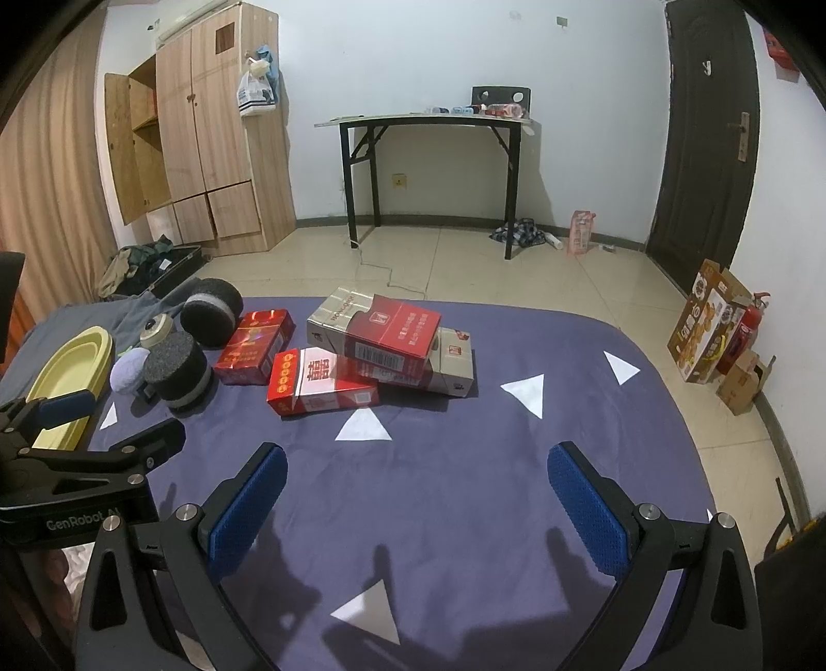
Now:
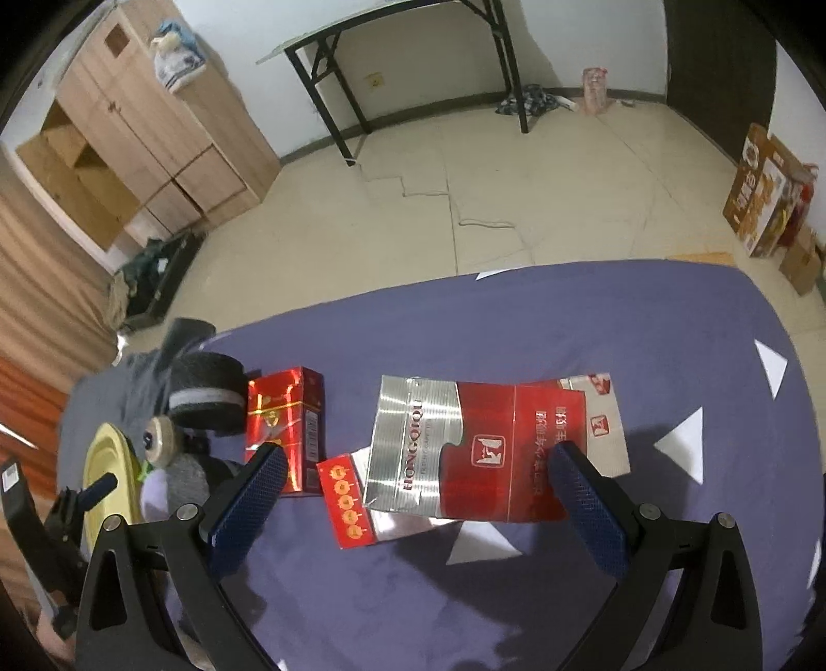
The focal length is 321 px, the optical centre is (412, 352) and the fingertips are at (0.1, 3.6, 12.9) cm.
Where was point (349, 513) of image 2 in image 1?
[283, 378]
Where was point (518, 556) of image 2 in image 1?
[385, 440]
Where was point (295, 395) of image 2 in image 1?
[276, 320]
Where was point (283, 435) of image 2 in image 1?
[257, 338]
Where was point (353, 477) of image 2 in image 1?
[296, 360]
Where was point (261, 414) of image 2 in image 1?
[247, 330]
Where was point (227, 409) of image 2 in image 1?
[224, 322]
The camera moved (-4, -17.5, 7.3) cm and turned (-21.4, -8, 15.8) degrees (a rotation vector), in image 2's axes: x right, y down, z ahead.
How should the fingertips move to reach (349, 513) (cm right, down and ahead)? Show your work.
Match in image 1: (283, 378)
Lens distortion: noticeable, but triangulation still works here
Without the rotation = (283, 378) rotated by (21.4, 8, -15.8) degrees = (326, 286)
Shift in y = 286 - 513 = -227 px
Pixels from centre = 286 - 352 = -66 px
Depth = (focal length * move down - pixels from centre * move ahead) / shift = (321 * (-17.5) - (-66) * 7.3) / (-227) = (-5617.5 - (-481.8)) / (-227) = -5135.7 / (-227) = 22.6 cm
Right of the camera: about -4.9 cm
Down from the camera: about 12.7 cm
Offset = (right, down, depth) - fingertips = (-4.9, 12.7, 22.6) - (0.1, 3.6, 12.9) = (-5.0, 9.1, 9.7) cm
Is that point where the fingertips would close? no
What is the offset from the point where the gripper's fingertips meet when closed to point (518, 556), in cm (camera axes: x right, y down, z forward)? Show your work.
Match in image 1: (385, 440)
Lens distortion: too large to triangulate
Estimated depth: about 18.8 cm
Right of the camera: about 7.6 cm
Down from the camera: about 14.7 cm
Offset = (right, down, depth) - fingertips = (7.6, 14.7, 18.8) - (0.1, 3.6, 12.9) = (7.5, 11.1, 5.9) cm
Is that point where the fingertips would close? no
